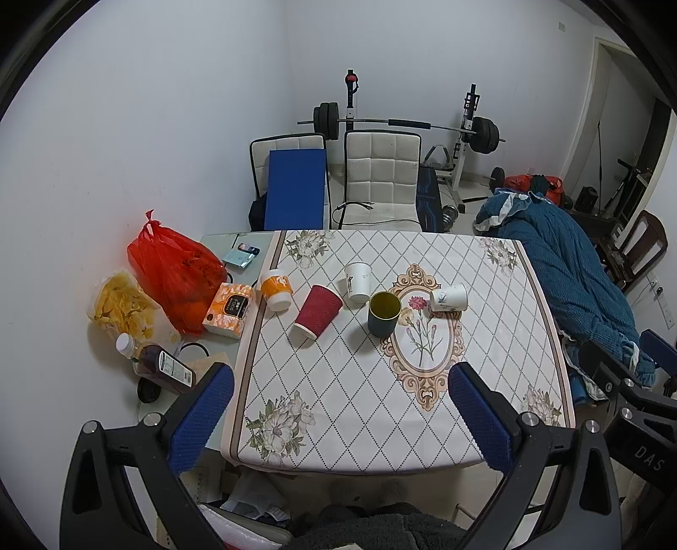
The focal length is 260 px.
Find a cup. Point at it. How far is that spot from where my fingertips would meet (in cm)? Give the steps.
Where the fingertips would meet: at (342, 347), depth: about 13.1 cm
Cup: at (384, 304), depth: about 56.2 cm
Ahead = object depth - fingertip depth = 56.2 - 13.1 = 43.1 cm
Right of the fingertips: about 9.2 cm
Down from the fingertips: about 1.7 cm
Straight-line distance = sqrt(ahead^2 + right^2 + down^2) = sqrt(43.1^2 + 9.2^2 + 1.7^2) = 44.1 cm
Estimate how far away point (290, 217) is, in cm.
127.6
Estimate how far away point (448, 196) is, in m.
2.422
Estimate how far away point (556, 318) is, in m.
1.160
